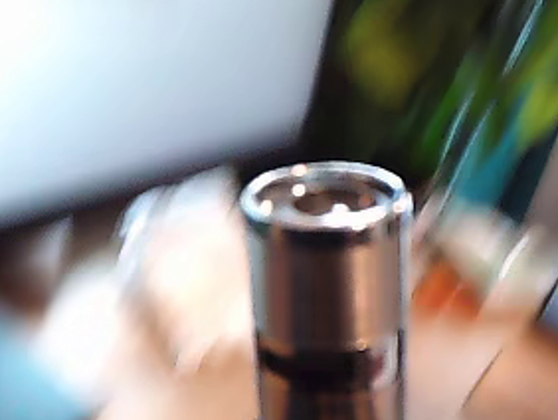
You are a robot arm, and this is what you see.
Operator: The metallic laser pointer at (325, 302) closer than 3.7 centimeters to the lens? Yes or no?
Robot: no
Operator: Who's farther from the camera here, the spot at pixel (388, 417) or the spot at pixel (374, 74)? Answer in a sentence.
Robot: Between the spot at pixel (374, 74) and the spot at pixel (388, 417), the one that lies farther from the camera is the spot at pixel (374, 74).
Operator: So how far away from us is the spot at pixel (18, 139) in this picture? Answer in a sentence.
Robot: The camera is separated from the spot at pixel (18, 139) by 38.4 centimeters.
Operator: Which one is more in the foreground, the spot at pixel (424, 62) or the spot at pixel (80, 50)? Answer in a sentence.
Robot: Looking at the spot at pixel (424, 62) and the spot at pixel (80, 50), what sits nearer the lens is the spot at pixel (80, 50).
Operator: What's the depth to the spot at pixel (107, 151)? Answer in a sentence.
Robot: Along the camera's viewing axis, the spot at pixel (107, 151) is 43.4 centimeters out.
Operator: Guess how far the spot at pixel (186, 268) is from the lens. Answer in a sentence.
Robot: The estimated depth of the spot at pixel (186, 268) from the camera is 56.0 centimeters.
